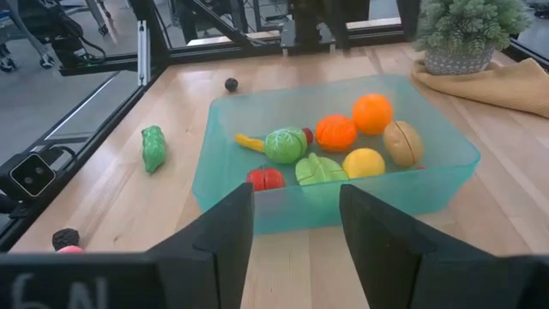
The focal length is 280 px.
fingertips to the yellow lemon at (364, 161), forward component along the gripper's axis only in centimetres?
17.1
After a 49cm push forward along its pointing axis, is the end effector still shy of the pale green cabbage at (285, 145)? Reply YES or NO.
NO.
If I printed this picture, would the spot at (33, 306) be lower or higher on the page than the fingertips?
Lower.
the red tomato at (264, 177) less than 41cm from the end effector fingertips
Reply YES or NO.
YES.
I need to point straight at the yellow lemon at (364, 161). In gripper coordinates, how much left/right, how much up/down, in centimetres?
right: 8.4 / down: 5.5
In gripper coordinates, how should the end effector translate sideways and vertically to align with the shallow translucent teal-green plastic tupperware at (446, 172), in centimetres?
right: 13.4 / down: 4.2
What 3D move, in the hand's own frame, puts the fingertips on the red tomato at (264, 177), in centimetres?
left: 2.0 / down: 6.8 / forward: 16.1
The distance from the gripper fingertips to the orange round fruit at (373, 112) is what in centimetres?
27.1
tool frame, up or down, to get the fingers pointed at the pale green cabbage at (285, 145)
down
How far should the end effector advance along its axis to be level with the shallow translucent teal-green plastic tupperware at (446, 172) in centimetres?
11.5
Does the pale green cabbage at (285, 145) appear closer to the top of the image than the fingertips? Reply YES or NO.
YES.
